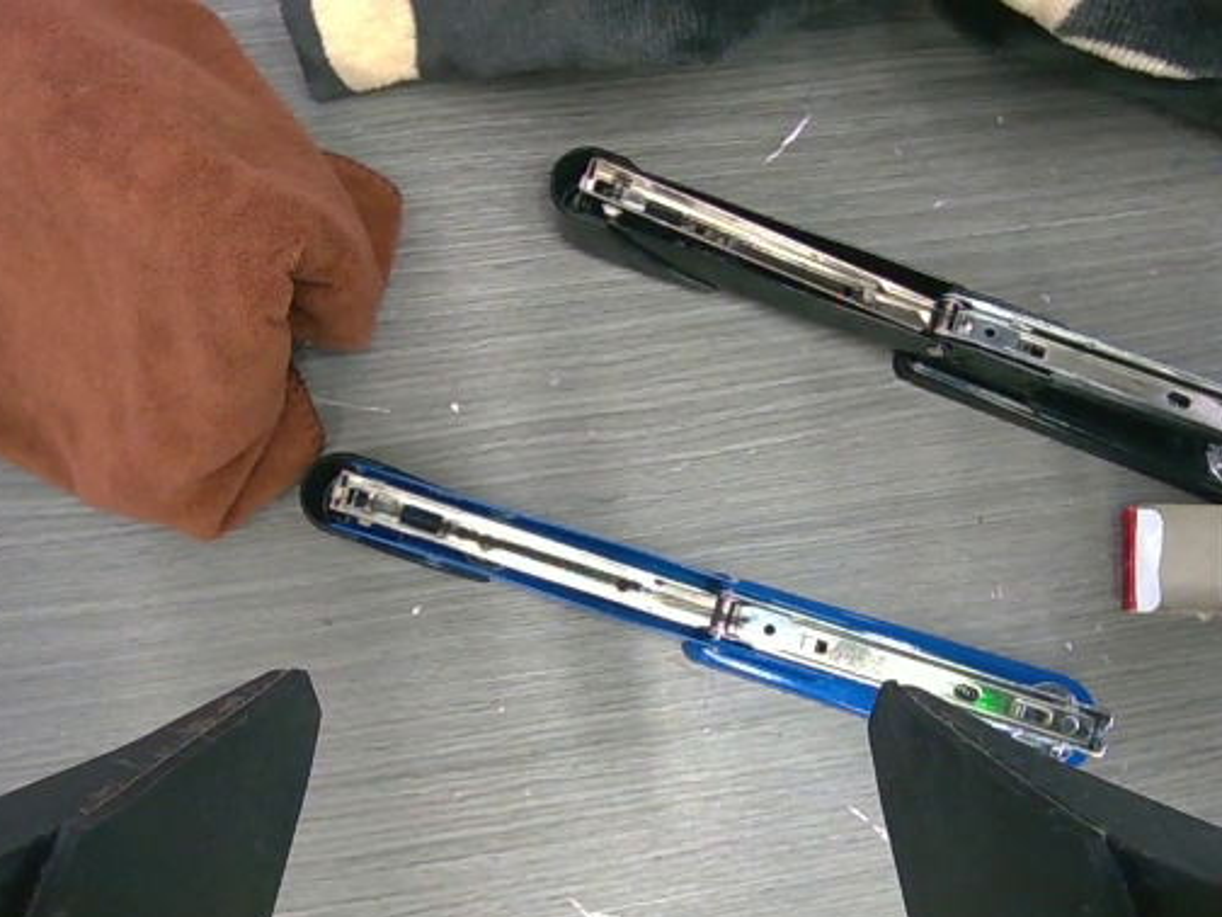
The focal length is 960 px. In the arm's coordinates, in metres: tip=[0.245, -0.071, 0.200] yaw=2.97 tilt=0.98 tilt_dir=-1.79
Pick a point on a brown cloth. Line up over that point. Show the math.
Brown cloth: at (105, 231)
Where the gripper would land: (554, 686)
Gap right in the picture ~ -0.124 m
Gap up in the picture ~ 0.120 m
Picture right, in the arm's axes = (cos(yaw), sin(yaw)) = (cos(2.97), sin(2.97)) = (-0.985, 0.171)
Picture up, in the arm's axes = (-sin(yaw), cos(yaw)) = (-0.171, -0.985)
Move = gap right * picture right + gap up * picture up = -0.124 * (-0.985, 0.171) + 0.120 * (-0.171, -0.985) = (0.102, -0.139) m
New position = tip + move = (0.245, -0.071) + (0.102, -0.139) = (0.347, -0.210) m
Length of the move = sqrt(0.102**2 + (-0.139)**2) = 0.172 m
Lined up before moving (within 0.02 m)? 0.172 >= 0.02, so no
